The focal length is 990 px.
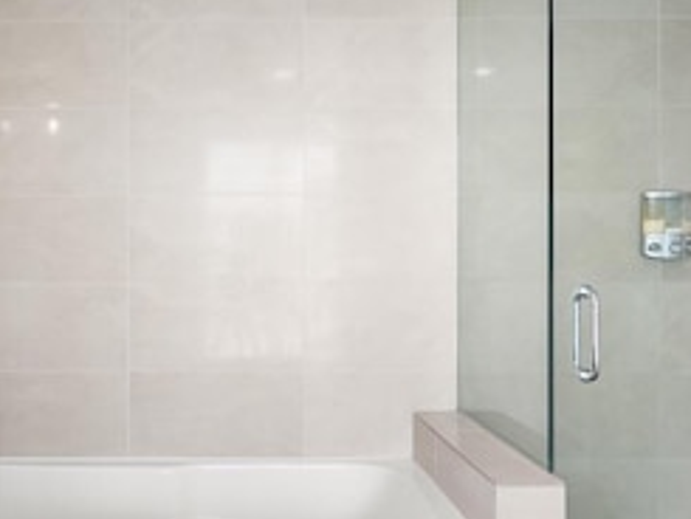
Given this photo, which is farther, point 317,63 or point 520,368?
point 317,63

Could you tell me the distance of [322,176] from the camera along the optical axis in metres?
3.46

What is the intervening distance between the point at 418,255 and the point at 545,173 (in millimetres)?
956

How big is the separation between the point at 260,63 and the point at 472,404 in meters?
1.35

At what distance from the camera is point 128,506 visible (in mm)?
3266

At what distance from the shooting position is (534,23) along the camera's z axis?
8.81 ft

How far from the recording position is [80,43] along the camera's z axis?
11.0ft

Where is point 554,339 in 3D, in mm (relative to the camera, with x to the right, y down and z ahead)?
(521, 203, 2689)

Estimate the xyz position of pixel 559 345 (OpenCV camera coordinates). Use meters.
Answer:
(0.58, 0.24, 2.94)

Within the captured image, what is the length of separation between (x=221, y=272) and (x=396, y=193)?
67 cm

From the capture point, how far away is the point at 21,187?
3.32 metres

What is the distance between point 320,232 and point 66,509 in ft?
4.18

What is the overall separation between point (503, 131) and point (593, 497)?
1057 mm

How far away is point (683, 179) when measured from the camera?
120 inches

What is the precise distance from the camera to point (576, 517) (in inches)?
110

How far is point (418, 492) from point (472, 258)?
77 cm

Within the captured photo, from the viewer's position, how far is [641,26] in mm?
2986

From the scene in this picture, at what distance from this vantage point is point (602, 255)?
301 centimetres

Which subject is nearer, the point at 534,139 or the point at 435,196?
the point at 534,139

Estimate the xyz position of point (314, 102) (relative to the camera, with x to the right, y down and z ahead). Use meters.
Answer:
(-0.11, -0.55, 3.45)

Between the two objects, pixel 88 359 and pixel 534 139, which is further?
pixel 88 359
